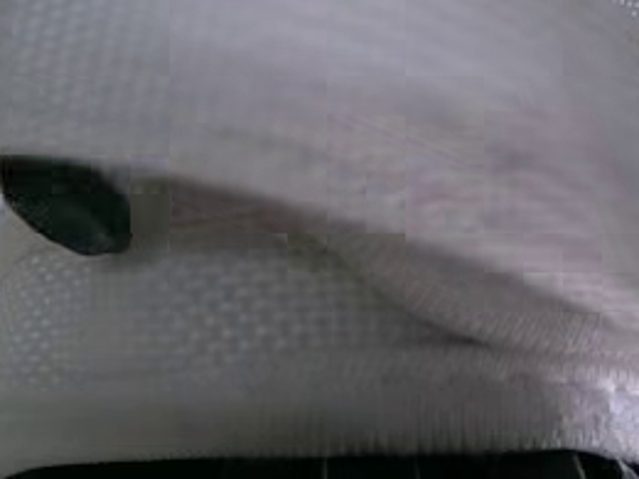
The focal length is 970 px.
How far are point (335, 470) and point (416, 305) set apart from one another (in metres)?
0.012

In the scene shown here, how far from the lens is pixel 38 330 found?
7.2 cm

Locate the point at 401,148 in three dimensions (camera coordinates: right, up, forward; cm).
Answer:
(0.5, 0.6, 6.1)

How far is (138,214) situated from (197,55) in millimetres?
13

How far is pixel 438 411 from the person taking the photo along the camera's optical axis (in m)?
0.062

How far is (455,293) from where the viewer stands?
6.1 cm

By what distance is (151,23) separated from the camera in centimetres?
6.1

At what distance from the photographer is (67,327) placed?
7.1cm

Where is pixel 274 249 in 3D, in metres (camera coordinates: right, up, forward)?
(-0.003, -0.001, 0.066)

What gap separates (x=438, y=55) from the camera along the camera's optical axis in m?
0.063

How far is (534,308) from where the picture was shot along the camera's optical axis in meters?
0.061

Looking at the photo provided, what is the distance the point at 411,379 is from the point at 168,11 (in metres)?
0.028

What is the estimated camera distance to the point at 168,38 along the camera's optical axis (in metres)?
0.061

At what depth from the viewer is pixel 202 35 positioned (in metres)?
0.061

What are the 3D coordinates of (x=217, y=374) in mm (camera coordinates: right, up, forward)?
(-7, -9, 65)

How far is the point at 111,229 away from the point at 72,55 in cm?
1.3
